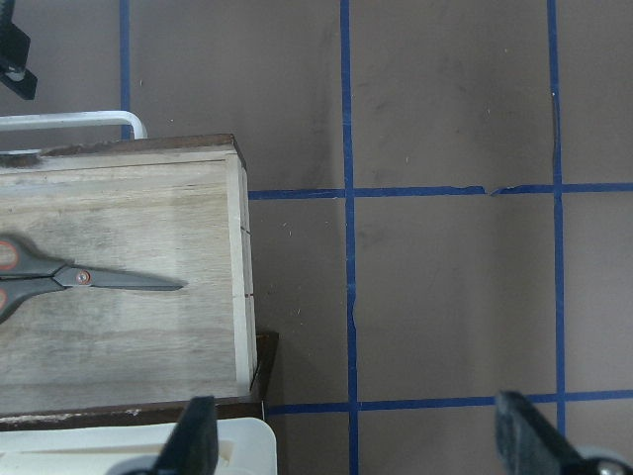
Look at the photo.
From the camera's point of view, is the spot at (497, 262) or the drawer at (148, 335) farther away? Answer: the spot at (497, 262)
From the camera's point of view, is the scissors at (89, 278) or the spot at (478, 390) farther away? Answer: the spot at (478, 390)
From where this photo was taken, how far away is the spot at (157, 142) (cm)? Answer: 32.7 cm
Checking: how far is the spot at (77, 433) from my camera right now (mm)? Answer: 285 mm
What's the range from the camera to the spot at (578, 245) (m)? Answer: 0.521 m
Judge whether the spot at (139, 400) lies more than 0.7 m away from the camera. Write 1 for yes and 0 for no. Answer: 0
